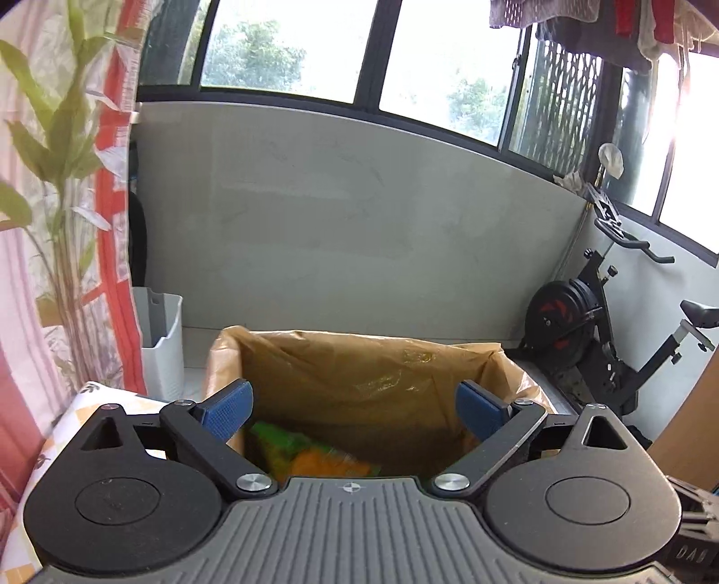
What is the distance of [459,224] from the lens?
147.8 cm

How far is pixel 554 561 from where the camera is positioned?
0.035m

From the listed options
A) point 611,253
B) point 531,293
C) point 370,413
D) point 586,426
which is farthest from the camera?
point 531,293

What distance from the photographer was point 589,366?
1290mm

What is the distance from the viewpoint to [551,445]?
85 mm

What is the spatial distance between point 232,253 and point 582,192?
1.847m

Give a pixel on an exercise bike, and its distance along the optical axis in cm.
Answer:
[597, 324], 127.0 cm

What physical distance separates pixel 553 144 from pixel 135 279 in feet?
7.201

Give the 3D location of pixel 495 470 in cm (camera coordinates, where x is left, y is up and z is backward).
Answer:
(-3.2, -3.7, -6.4)

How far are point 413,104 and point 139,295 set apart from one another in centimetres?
135.4

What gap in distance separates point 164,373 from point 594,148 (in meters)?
2.415

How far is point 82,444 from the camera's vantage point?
6.3 centimetres

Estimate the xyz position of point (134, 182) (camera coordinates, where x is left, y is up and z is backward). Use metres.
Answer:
(0.817, 0.467, -1.016)

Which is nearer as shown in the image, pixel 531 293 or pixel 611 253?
pixel 611 253

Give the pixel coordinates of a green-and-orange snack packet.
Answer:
(310, 454)

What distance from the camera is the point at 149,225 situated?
3.824 ft

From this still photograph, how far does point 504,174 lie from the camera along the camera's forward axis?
54.87 inches

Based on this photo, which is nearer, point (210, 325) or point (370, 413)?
point (370, 413)

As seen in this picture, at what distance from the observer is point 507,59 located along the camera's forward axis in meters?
1.229

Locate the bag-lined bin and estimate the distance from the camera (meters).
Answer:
[382,359], 0.342 meters
